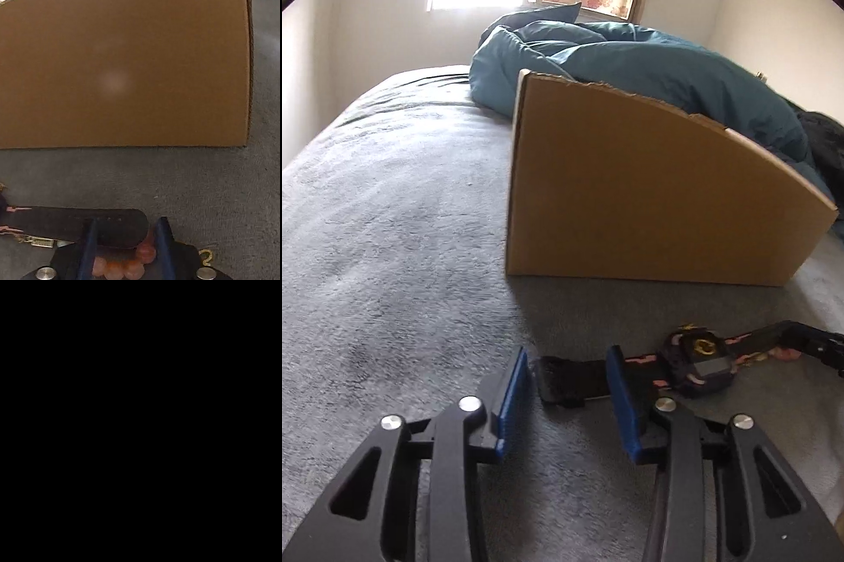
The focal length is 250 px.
(1) How far off is the little gold clasp at (41, 242) from whoever took this picture?
A: 19.6 cm B: 12.3 cm C: 31.1 cm
Solution: B
(2) What's the as-the-crow-flies distance from pixel (166, 272) to the little gold clasp at (41, 242)?
A: 7.7 cm B: 3.7 cm C: 32.9 cm D: 15.9 cm
Solution: A
(3) Camera-to-pixel (268, 170) range?
A: 11.8 cm B: 5.5 cm
Solution: A
(4) Is the camera more than 20 cm away from pixel (186, 209)?
A: Yes B: No
Solution: B
